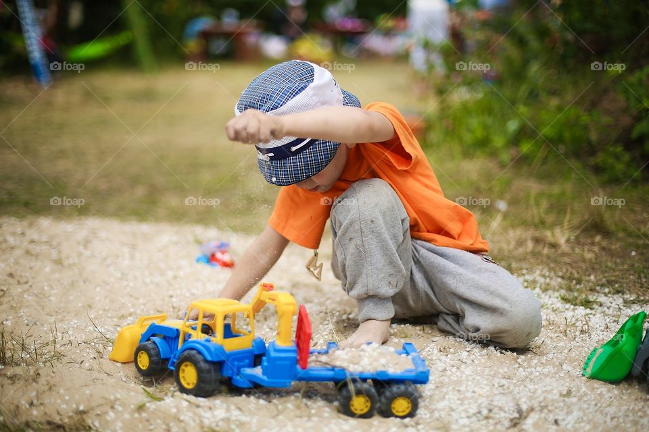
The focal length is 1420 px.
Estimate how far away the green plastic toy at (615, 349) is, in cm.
228.9
